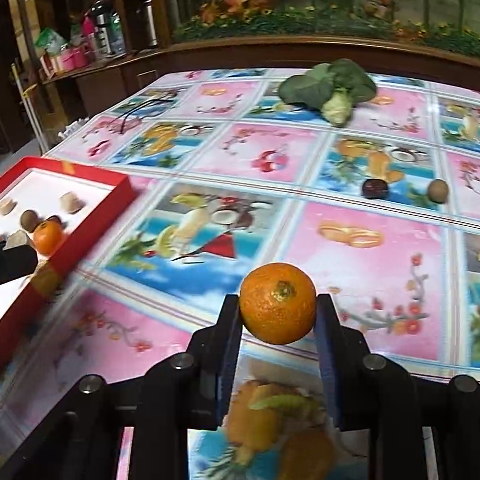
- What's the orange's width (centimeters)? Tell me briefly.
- The estimated width of the orange is 2.7 cm.
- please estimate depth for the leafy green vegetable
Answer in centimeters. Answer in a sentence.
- Looking through the camera, the leafy green vegetable is about 36.8 cm away.
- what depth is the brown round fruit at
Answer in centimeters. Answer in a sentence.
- From where the picture was taken, the brown round fruit is about 25.5 cm away.
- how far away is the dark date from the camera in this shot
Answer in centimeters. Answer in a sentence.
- From where the picture was taken, the dark date is about 26.1 cm away.
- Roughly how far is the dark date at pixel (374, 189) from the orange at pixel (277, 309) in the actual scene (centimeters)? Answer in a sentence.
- The estimated distance from the orange to the dark date is 19.3 cm.
